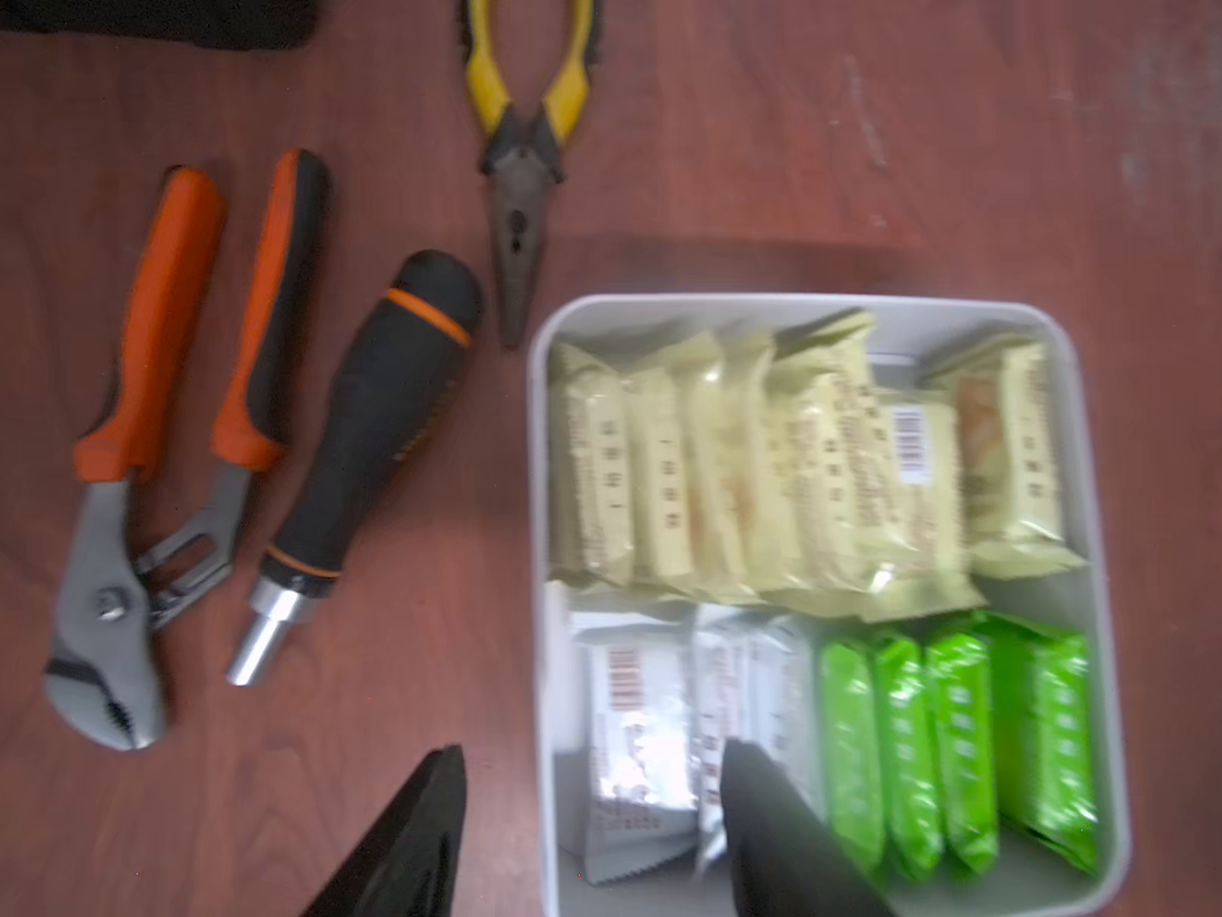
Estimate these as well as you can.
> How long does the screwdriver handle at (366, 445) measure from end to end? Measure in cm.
11.9
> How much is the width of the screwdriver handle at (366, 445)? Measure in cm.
3.1
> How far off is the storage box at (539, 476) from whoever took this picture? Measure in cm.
16.3
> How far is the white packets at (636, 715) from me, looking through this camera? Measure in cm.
18.5
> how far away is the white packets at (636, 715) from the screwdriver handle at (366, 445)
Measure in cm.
12.9
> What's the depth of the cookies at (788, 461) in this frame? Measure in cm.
17.7
